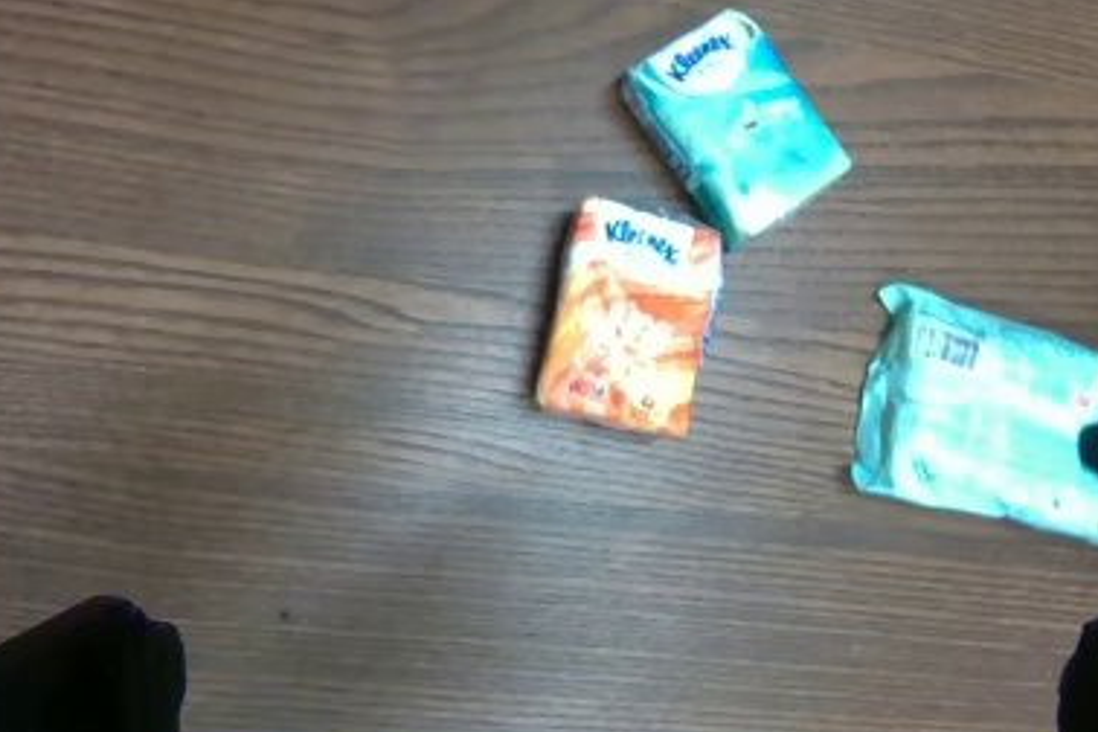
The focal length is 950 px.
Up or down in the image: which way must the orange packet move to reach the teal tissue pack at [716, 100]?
Up

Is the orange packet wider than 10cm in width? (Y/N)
N

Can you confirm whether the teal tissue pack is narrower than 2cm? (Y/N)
N

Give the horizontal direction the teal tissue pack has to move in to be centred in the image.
Left

